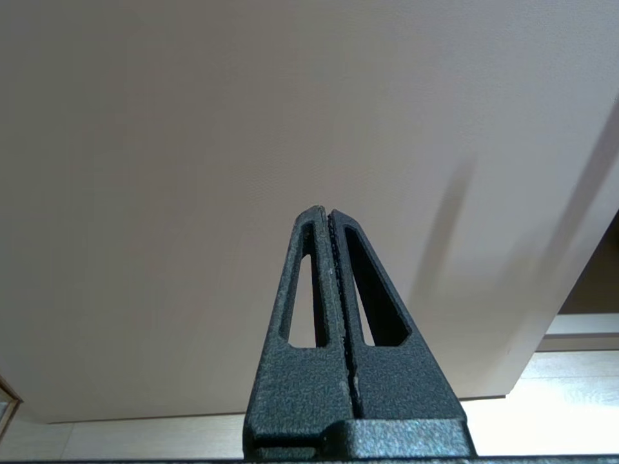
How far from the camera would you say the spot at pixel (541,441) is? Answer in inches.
31.2
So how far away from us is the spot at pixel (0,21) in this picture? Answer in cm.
35.9
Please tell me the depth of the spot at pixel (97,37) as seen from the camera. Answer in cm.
37.4
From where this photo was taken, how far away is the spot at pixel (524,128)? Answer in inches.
18.5
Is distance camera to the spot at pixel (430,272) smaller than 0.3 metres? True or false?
false
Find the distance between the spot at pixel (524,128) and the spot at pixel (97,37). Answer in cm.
44.1
